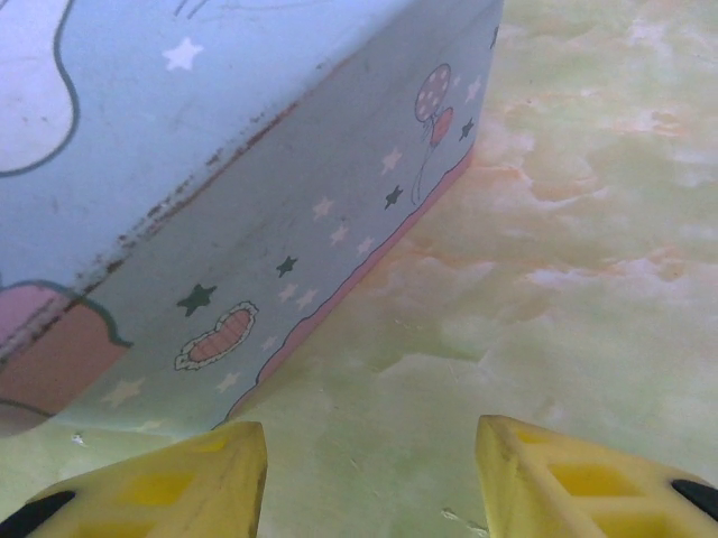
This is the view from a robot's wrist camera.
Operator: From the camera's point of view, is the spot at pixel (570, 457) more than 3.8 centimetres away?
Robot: Yes
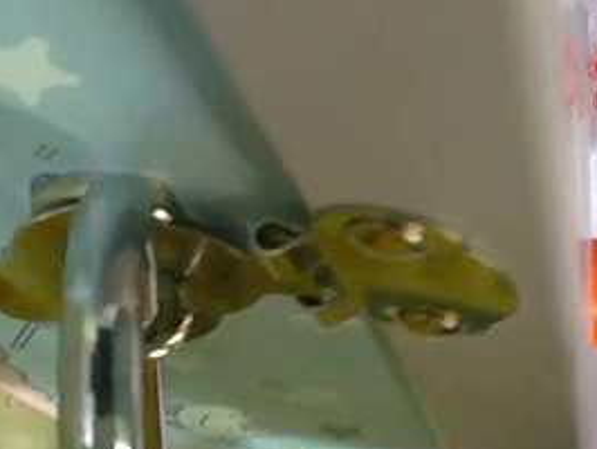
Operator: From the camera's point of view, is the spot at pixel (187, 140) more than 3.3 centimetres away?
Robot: Yes
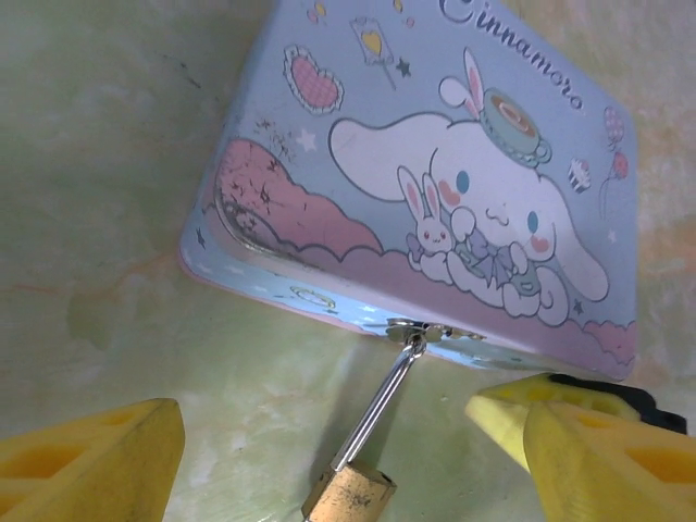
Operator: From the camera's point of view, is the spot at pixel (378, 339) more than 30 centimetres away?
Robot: No
